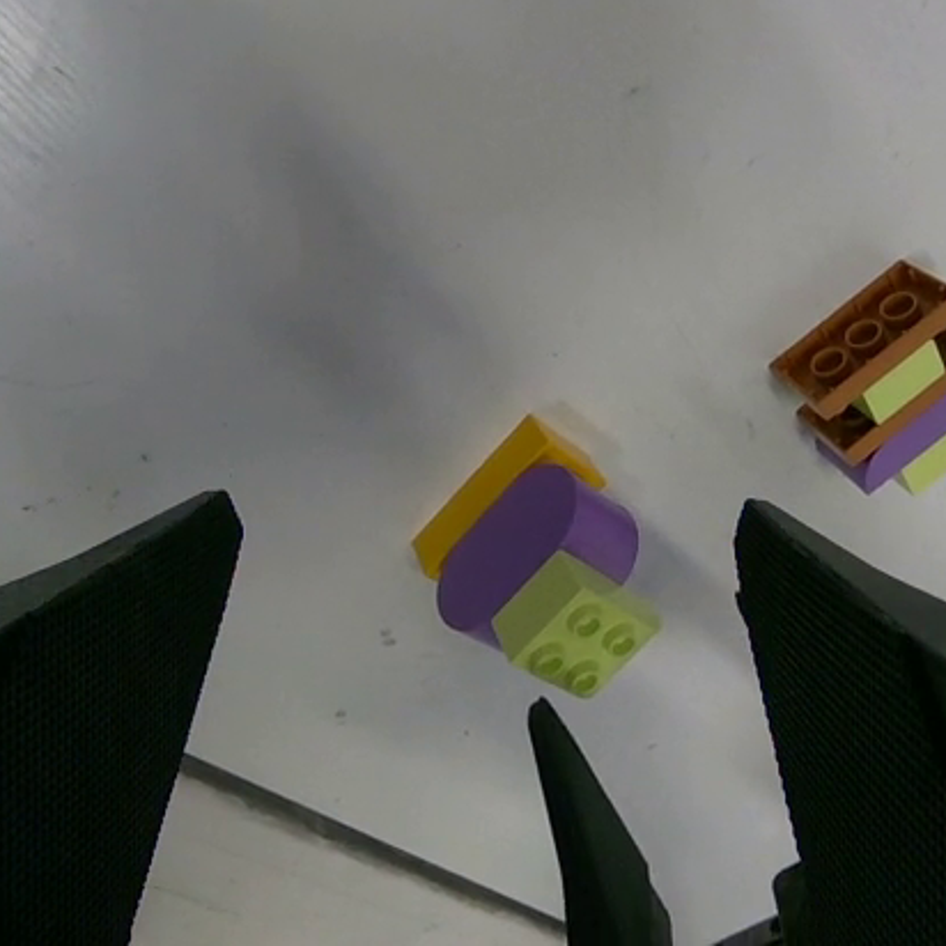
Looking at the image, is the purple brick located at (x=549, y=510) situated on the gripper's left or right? right
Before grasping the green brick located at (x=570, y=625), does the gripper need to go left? no
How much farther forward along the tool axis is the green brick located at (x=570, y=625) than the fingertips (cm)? 3.3 cm
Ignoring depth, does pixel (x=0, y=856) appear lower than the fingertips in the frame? yes
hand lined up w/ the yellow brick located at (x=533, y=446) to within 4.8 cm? no
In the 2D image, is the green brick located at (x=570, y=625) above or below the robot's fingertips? below
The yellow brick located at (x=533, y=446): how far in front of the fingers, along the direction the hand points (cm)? 10.2 cm
